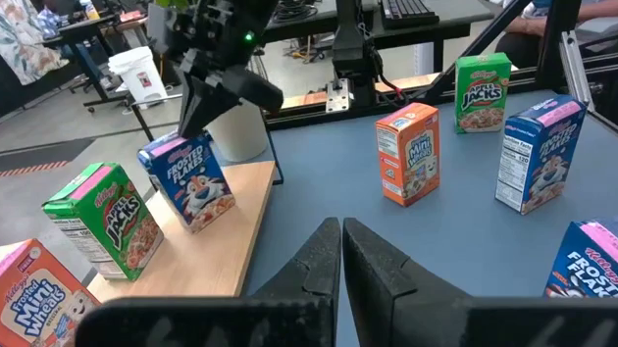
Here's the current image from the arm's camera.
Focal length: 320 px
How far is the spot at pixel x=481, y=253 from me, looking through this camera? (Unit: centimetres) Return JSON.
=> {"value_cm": 35.6}
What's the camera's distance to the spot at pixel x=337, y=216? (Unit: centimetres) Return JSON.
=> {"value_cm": 45.1}
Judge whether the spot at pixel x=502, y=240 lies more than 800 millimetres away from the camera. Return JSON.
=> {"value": false}
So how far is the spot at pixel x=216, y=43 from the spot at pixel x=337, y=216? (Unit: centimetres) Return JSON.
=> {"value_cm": 26.8}
